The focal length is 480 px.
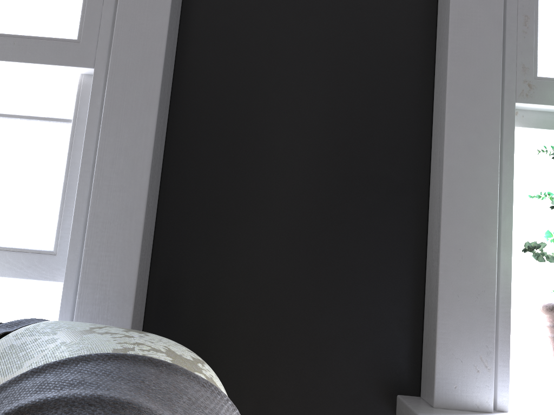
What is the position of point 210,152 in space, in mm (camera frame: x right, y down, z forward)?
(-233, -226, 1683)

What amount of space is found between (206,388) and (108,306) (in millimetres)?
954

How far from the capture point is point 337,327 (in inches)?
63.1

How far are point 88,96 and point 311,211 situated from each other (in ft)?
2.83

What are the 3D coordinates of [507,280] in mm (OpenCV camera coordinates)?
(728, 199, 1513)

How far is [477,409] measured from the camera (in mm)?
1434

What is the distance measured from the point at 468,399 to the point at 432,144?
83cm

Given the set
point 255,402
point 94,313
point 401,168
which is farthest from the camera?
point 401,168

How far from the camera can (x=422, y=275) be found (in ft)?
5.33

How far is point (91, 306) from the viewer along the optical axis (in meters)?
1.48

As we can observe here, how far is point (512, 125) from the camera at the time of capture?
5.19ft

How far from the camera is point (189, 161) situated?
1.68 meters

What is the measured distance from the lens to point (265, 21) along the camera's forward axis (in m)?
1.75

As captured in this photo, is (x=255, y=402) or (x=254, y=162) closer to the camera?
(x=255, y=402)

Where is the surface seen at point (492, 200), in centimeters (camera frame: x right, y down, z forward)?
(68, -5, 152)

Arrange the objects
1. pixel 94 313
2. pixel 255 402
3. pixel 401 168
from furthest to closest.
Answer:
pixel 401 168, pixel 255 402, pixel 94 313

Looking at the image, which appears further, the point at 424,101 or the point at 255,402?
the point at 424,101

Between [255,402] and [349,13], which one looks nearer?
[255,402]

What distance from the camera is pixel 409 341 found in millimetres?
1597

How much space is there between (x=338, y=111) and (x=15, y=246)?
1191 mm

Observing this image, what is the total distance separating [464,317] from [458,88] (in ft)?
2.41

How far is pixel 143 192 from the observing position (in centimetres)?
152

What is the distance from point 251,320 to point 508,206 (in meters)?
0.92
